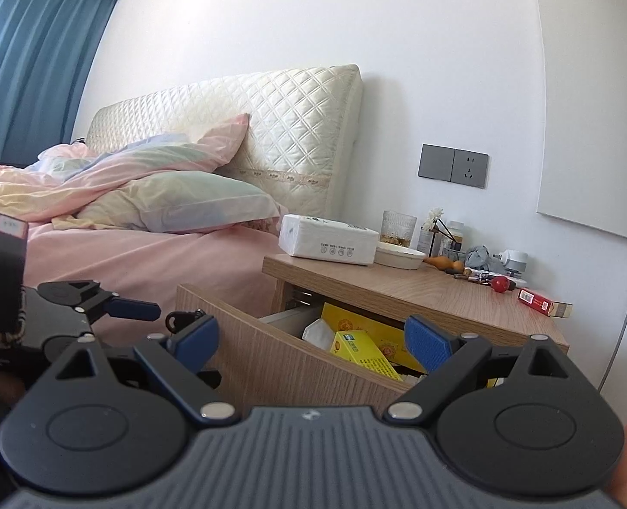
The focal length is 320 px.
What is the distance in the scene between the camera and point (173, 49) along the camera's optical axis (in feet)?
4.197

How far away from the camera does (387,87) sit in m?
0.772

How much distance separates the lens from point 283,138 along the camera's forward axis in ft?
2.574

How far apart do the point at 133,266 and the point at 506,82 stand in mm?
876

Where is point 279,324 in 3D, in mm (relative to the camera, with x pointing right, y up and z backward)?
(-44, -91, -412)

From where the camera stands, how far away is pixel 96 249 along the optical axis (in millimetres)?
350

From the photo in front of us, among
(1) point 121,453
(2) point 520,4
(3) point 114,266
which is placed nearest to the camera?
(1) point 121,453

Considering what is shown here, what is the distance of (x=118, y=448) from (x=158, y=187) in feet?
1.800

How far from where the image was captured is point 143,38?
4.869 ft

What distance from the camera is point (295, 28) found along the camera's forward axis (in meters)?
0.909

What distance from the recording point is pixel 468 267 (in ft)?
2.007

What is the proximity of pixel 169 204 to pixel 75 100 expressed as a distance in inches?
108.26

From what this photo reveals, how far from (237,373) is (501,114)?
0.772m

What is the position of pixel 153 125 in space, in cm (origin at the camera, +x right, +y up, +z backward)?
(-64.2, 51.4, -109.9)

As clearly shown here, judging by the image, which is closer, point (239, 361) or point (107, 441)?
point (107, 441)

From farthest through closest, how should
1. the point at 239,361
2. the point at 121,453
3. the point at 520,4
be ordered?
1. the point at 520,4
2. the point at 239,361
3. the point at 121,453

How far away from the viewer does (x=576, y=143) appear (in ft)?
1.692

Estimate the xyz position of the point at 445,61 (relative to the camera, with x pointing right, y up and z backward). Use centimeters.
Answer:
(35.0, 50.4, -68.0)

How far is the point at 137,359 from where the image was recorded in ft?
0.248

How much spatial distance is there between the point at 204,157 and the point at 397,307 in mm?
604

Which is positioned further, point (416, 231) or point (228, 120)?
point (228, 120)

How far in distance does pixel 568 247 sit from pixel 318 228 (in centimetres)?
58.7

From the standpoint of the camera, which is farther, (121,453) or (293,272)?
(293,272)
